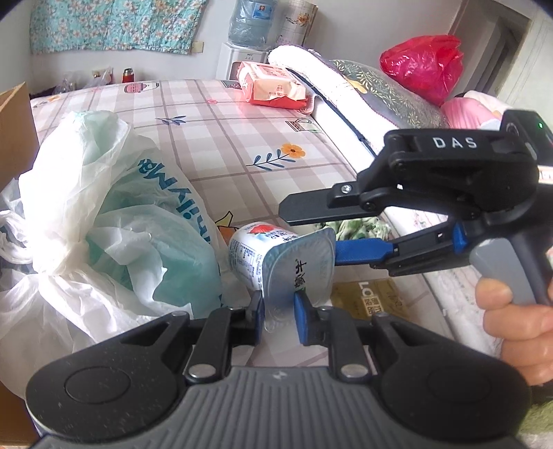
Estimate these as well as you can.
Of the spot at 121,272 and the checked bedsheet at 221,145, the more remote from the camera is the checked bedsheet at 221,145.
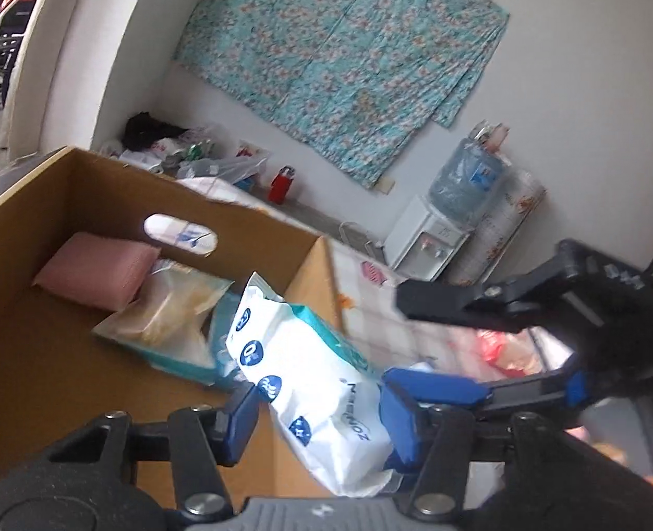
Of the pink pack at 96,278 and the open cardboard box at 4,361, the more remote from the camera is the pink pack.
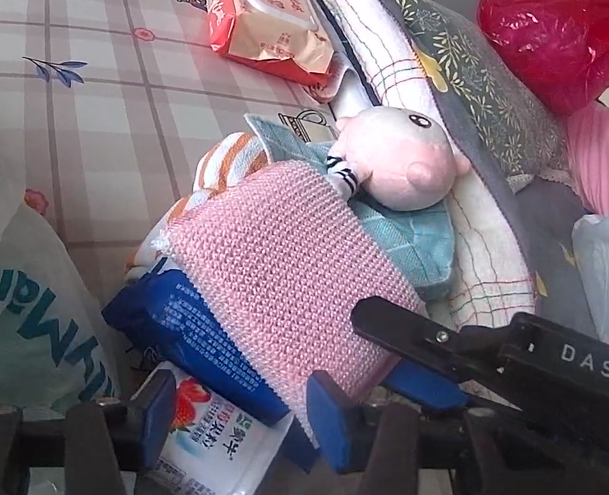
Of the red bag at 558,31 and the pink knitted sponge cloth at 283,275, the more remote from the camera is the red bag.
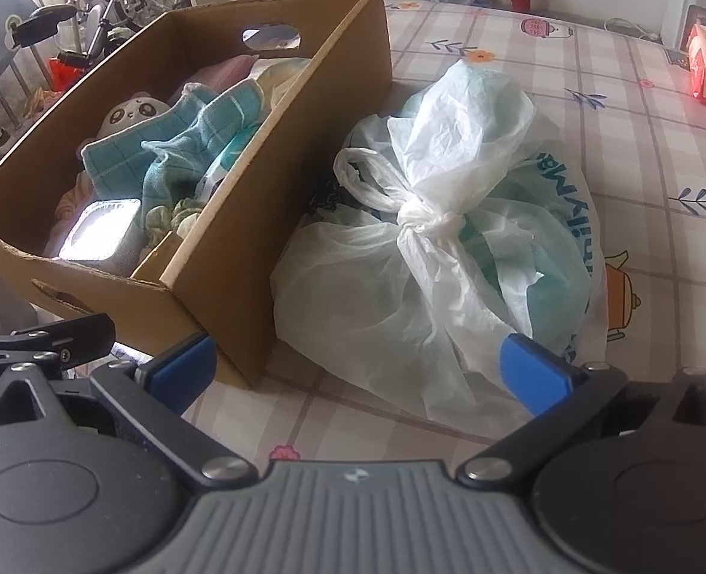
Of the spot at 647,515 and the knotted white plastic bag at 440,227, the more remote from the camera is the knotted white plastic bag at 440,227.
